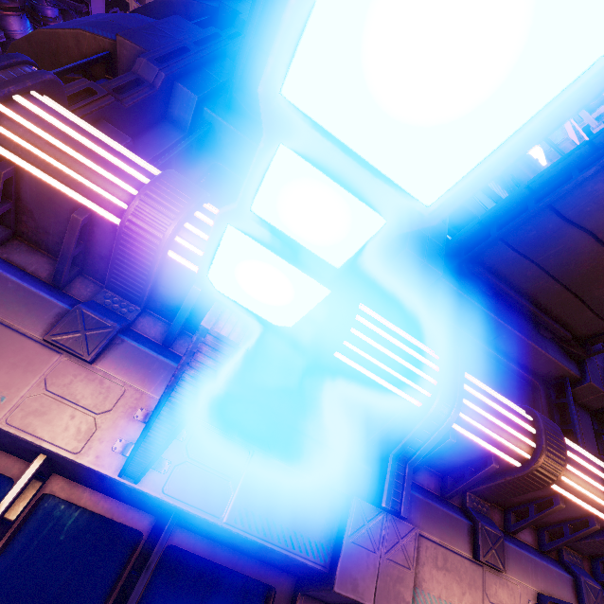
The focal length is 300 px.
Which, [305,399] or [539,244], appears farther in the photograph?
[539,244]

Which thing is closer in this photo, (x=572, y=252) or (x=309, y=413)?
(x=309, y=413)

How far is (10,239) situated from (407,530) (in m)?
4.94

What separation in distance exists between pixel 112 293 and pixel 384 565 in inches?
148

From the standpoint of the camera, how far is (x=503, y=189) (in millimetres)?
8511

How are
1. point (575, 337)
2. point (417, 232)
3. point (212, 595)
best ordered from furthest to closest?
point (575, 337) → point (417, 232) → point (212, 595)

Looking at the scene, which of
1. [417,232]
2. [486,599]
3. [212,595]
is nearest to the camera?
[212,595]

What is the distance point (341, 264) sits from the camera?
1.72 ft

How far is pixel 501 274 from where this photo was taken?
610cm

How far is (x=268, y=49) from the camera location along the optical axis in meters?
4.66

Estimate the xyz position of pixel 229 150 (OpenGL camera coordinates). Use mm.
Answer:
(-1225, 2564, -5118)

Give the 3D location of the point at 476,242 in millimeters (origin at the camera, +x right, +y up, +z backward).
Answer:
(3311, 1120, -5748)

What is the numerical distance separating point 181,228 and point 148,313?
3.53 feet

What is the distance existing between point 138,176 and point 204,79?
3297 mm

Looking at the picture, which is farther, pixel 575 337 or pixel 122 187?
pixel 575 337

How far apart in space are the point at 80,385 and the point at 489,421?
4.14m

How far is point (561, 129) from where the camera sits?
8887 mm

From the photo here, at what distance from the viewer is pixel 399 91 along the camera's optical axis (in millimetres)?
312

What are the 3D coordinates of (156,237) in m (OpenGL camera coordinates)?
(-1.25, 0.56, -2.61)

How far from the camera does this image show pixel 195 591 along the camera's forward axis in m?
2.86

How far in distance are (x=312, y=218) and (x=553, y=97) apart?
29 centimetres

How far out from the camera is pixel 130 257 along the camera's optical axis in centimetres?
275

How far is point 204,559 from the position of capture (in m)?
2.99
